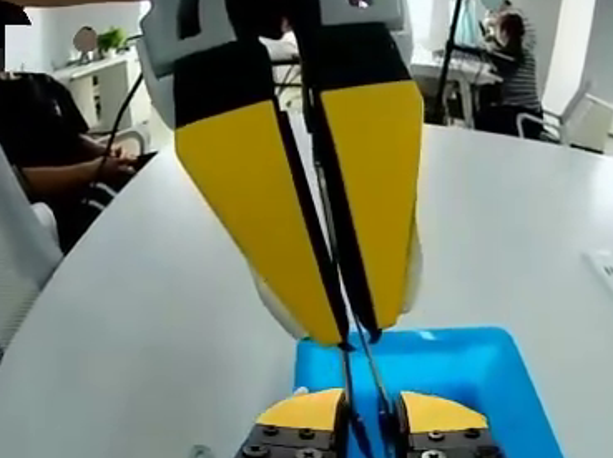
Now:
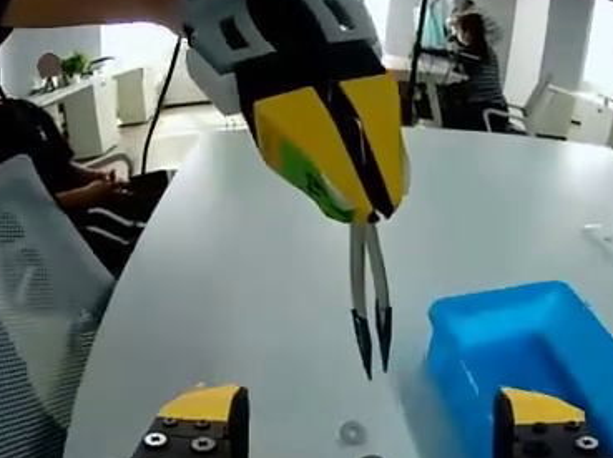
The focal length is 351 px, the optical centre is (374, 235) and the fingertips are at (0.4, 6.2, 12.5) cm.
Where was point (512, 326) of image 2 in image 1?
[448, 373]
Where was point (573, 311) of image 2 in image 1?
[511, 367]
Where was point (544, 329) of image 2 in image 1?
[480, 383]
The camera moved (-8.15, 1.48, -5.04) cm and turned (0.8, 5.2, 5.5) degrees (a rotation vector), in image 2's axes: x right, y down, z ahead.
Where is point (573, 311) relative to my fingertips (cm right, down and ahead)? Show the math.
Same point in image 1: (511, 367)
Lens distortion: too large to triangulate
Depth by eye ≈ 23.3 cm
Right of the camera ≈ 15.3 cm
Down from the camera ≈ 5.8 cm
Offset = (right, down, depth) - fingertips = (15.3, 5.8, 23.3) - (0.4, 6.2, 12.5) = (14.9, -0.4, 10.8) cm
If I closed now, would that point be between the fingertips? no
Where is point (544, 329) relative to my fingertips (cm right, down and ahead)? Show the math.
Same point in image 1: (480, 383)
Lens distortion: too large to triangulate
Depth by eye ≈ 25.7 cm
Right of the camera ≈ 13.9 cm
Down from the camera ≈ 7.7 cm
Offset = (right, down, depth) - fingertips = (13.9, 7.7, 25.7) - (0.4, 6.2, 12.5) = (13.5, 1.5, 13.2) cm
If I closed now, would that point be between the fingertips? no
